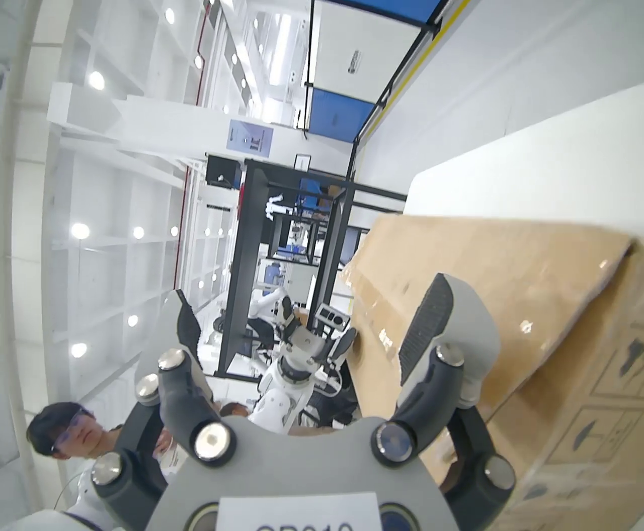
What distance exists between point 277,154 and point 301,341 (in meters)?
3.231

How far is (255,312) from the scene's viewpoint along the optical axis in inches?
62.80

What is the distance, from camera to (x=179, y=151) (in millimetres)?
3168

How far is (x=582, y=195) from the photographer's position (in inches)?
9.15

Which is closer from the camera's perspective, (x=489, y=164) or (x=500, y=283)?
(x=500, y=283)

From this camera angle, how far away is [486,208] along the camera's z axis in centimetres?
37.8

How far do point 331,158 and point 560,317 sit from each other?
11.387 feet

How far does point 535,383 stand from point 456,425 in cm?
6.3

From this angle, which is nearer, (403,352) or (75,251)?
(403,352)

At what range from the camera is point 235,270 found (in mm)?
809

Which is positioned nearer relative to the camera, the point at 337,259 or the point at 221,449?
the point at 221,449

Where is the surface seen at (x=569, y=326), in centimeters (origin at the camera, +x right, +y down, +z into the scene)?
(10.1, 2.6, 9.2)

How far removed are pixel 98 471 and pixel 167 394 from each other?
2.1cm

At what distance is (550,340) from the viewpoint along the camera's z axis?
9.5 cm

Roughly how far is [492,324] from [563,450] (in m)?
0.078

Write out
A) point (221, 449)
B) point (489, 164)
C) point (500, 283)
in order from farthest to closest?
point (489, 164)
point (500, 283)
point (221, 449)

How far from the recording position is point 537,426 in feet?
0.320

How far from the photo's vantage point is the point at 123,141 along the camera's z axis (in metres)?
3.127

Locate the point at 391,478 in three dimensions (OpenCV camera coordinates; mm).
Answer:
(16, 47, 51)

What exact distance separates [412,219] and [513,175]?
204mm

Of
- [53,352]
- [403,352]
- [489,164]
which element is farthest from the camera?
[53,352]

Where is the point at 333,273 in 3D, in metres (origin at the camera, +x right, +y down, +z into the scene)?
(0.053, 0.045, 0.825)

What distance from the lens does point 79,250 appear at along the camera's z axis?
3.053m
